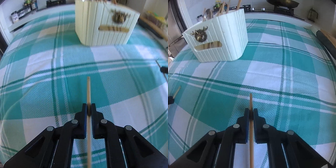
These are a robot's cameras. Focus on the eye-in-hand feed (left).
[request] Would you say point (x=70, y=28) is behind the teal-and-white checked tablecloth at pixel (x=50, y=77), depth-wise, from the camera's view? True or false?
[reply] True
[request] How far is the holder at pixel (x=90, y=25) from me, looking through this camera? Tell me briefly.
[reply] Approximately 0.144 meters.
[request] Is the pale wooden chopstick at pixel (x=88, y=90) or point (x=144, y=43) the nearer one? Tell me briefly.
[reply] Going with the pale wooden chopstick at pixel (x=88, y=90).
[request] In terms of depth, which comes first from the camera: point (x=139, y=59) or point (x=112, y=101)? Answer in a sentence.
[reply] Point (x=112, y=101) is in front.
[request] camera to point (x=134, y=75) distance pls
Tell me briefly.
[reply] About 0.168 meters.
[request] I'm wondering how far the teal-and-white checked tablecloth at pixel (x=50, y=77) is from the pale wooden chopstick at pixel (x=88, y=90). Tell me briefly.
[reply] Around 0.086 meters, point to point.
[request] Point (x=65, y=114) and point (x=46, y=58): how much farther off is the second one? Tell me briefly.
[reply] About 0.052 meters further away.
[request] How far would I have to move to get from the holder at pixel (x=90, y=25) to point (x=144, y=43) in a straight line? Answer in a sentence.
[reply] The distance is about 0.289 meters.
